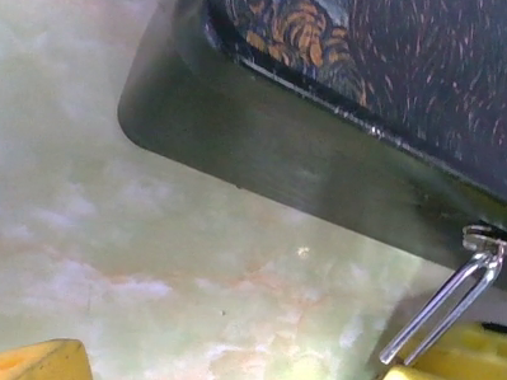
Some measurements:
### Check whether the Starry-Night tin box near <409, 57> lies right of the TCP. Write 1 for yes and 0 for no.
1

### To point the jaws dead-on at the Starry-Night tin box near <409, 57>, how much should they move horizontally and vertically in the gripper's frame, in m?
Aligning the claw with the Starry-Night tin box near <409, 57> in the gripper's frame takes 0.017 m right and 0.039 m up.

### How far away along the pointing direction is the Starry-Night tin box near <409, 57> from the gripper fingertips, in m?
The Starry-Night tin box near <409, 57> is 0.051 m ahead.

